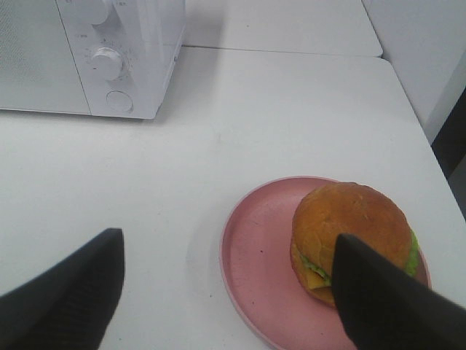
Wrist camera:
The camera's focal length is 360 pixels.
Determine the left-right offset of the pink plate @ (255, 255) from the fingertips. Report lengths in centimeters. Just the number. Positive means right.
2.8
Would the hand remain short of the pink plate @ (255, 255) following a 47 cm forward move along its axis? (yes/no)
No.
